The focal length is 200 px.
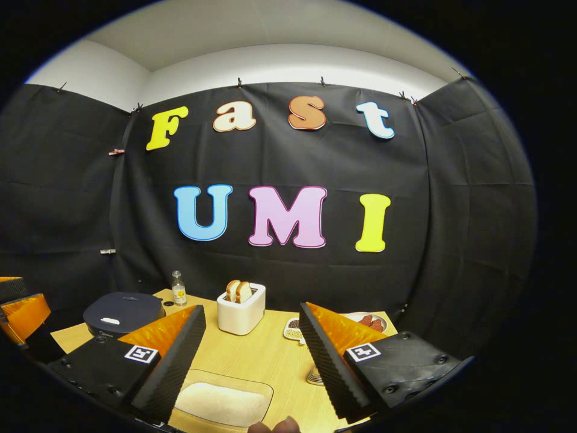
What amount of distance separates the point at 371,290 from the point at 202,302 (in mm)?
827

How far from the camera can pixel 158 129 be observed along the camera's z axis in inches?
33.30

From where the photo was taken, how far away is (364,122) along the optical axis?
899 millimetres

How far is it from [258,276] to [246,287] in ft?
0.817

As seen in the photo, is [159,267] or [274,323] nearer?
[274,323]

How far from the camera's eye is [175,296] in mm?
660

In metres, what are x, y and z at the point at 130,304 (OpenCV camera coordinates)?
(-0.429, 0.287, 0.351)

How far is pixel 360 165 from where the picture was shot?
887 mm

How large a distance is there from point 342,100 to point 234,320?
130.2 cm

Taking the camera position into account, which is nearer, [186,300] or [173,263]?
[186,300]

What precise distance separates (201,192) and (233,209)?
0.631 ft

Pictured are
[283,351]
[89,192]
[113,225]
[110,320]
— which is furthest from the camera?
[113,225]

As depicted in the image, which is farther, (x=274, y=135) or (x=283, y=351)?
(x=274, y=135)

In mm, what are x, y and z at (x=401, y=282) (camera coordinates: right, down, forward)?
(636, 386, 863)

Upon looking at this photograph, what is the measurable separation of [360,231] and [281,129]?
67.6 centimetres

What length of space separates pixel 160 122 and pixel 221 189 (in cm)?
67.1

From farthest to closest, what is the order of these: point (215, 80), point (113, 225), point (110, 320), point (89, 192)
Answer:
point (215, 80) > point (113, 225) > point (89, 192) > point (110, 320)

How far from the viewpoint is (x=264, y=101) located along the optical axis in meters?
0.882

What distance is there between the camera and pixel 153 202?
838 millimetres

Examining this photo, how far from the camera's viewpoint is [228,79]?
89.6 cm

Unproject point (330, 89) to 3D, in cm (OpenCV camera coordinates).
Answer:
(29.8, -85.6, 90.4)

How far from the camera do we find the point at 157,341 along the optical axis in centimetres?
6.8

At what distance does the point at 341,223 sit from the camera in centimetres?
87.3
